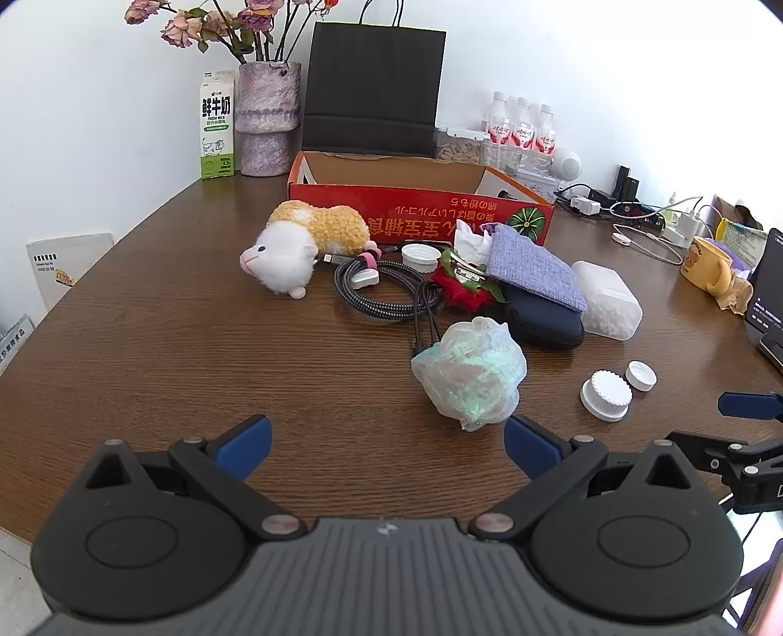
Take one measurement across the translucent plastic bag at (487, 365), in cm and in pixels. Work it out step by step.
True size ≈ 5.9 cm
Opposite edges: (432, 402), (518, 346)
Size in the image = sqrt((518 - 432)^2 + (402 - 346)^2) = 103 px
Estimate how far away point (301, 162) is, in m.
0.491
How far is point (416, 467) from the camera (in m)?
0.190
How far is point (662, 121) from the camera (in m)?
0.702
